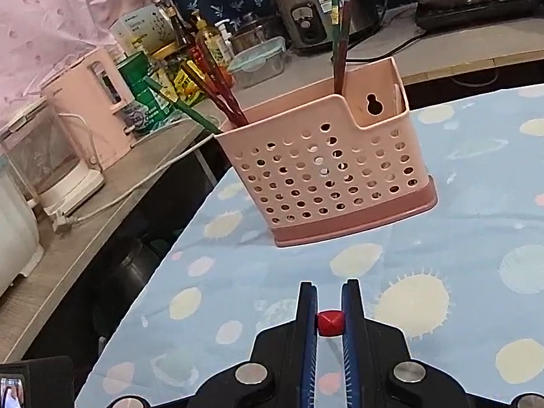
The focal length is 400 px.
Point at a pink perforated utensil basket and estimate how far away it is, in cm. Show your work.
Pixel: (326, 163)
Endpoints: (246, 187), (414, 131)
Apparent span = √((414 − 246)² + (187 − 131)²) = 177 px
Actual span ≈ 18.1 cm
Distance from the camera = focal length × actual span ÷ apparent span = 400 × 18.1 ÷ 177 = 40.9 cm
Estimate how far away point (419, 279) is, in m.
0.329
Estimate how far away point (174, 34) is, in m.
1.153
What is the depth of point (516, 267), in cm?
29.5
